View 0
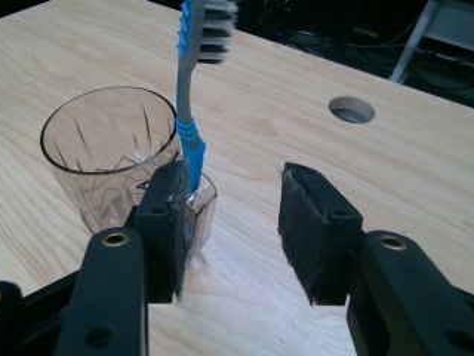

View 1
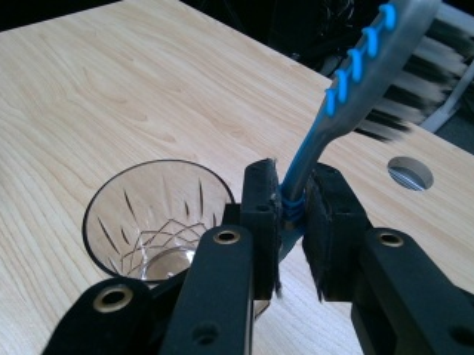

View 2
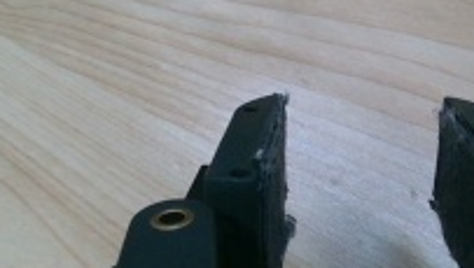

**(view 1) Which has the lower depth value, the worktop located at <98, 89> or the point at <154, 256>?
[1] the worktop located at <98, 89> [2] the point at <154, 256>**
[2]

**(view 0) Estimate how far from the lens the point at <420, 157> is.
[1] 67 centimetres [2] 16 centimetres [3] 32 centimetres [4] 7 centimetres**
[3]

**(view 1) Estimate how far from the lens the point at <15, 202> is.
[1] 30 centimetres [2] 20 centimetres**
[1]

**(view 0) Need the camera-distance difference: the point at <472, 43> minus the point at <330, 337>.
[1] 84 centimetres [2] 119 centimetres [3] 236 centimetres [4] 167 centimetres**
[2]

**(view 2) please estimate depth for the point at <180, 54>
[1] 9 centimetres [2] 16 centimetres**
[2]

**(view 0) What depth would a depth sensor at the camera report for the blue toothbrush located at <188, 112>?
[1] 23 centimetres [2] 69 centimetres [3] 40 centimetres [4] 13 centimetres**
[4]

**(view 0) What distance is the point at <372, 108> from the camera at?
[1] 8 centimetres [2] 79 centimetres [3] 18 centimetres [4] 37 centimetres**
[4]

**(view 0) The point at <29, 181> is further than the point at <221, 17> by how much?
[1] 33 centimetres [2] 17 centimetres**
[2]

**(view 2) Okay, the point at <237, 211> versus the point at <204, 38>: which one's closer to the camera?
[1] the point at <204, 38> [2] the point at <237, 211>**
[2]

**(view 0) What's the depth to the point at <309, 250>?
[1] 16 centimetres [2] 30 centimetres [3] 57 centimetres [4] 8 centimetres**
[4]

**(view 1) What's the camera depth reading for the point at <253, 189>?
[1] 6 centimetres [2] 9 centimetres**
[2]

